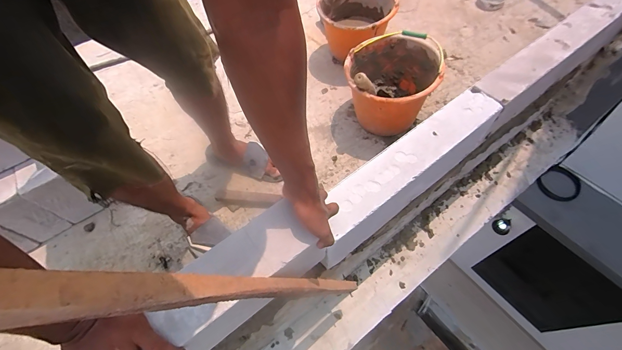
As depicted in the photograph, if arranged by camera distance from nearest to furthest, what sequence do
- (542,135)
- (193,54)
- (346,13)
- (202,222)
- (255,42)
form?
(255,42) → (193,54) → (202,222) → (346,13) → (542,135)

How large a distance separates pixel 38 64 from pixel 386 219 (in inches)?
29.54

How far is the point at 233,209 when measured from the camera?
92.9 centimetres

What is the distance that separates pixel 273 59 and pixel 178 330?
40.8 cm

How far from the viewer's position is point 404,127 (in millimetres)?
1009

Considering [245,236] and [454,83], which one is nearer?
[245,236]

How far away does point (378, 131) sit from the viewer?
1030mm

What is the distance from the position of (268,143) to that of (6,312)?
29.0 centimetres

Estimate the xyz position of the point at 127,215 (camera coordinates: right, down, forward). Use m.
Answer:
(-0.590, 0.130, 0.957)

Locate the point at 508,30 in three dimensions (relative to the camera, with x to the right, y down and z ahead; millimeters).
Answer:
(890, -649, 1336)

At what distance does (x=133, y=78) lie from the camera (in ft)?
4.305

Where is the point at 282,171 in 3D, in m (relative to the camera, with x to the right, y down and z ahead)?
(-0.042, -0.005, 0.438)

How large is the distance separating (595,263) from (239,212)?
2396 mm

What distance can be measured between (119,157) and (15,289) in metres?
0.337

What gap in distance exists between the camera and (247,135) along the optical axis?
110.5cm

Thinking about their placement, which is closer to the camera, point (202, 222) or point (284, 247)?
point (284, 247)

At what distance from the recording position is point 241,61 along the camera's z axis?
1.035ft

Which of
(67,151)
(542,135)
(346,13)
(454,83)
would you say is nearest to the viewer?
(67,151)

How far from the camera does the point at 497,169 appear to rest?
4.585ft

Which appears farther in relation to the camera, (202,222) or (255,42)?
(202,222)

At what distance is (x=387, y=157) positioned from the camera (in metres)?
0.734

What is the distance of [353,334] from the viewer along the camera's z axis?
1089mm

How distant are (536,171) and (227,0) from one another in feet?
5.472
